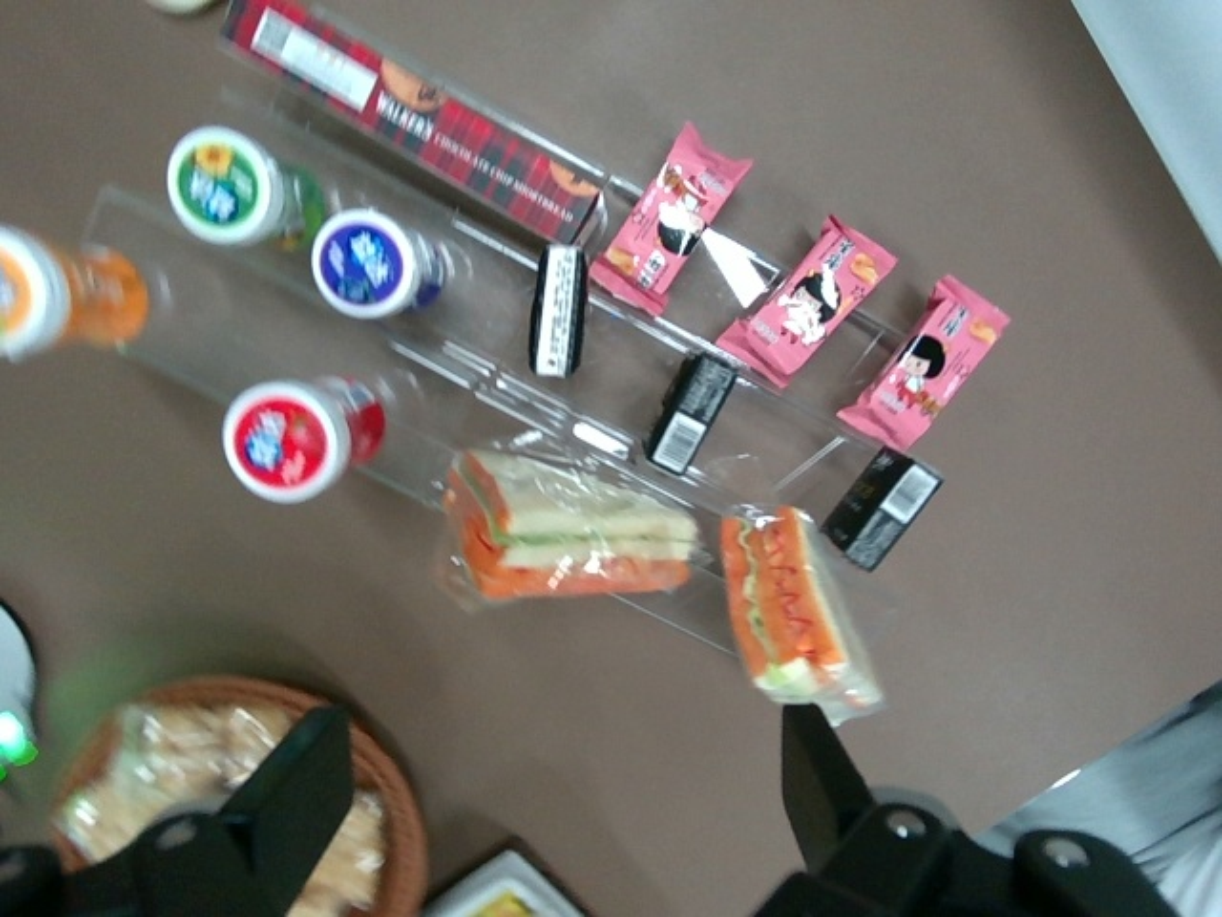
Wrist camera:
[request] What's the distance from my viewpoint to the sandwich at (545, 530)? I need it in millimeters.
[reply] 340 millimeters from the camera.
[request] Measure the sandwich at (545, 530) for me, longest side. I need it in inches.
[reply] Roughly 5.3 inches at its longest.
